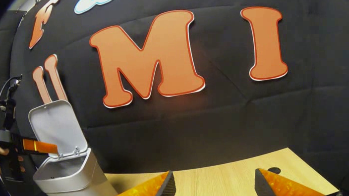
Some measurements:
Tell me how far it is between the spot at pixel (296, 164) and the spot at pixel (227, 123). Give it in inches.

12.5

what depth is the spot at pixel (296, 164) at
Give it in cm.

39.0

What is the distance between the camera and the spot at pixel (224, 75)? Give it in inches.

18.0

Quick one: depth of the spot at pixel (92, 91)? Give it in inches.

20.4

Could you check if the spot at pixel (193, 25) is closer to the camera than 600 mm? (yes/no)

Yes

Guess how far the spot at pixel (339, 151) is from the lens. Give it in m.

0.411

